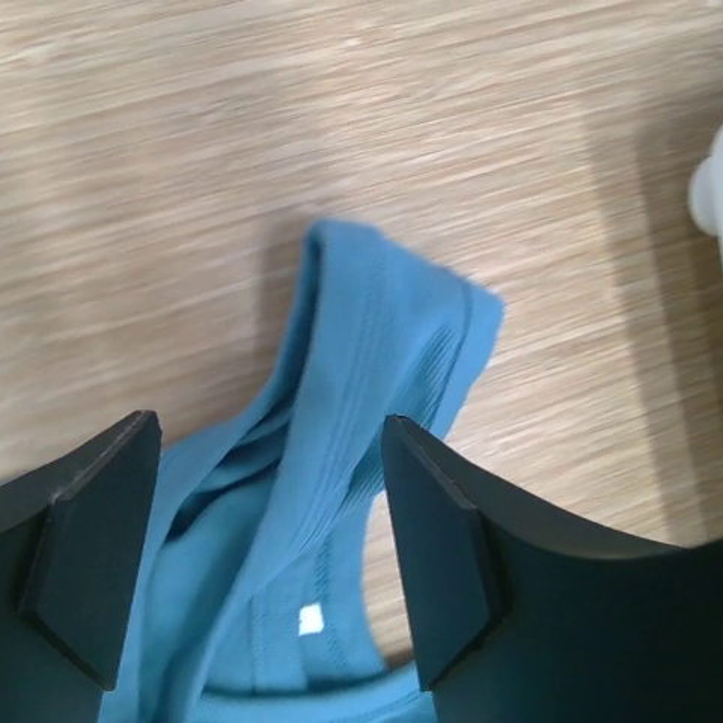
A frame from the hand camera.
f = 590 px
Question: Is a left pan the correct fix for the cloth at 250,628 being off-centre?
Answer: yes

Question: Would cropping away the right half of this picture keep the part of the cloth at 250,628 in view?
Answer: yes

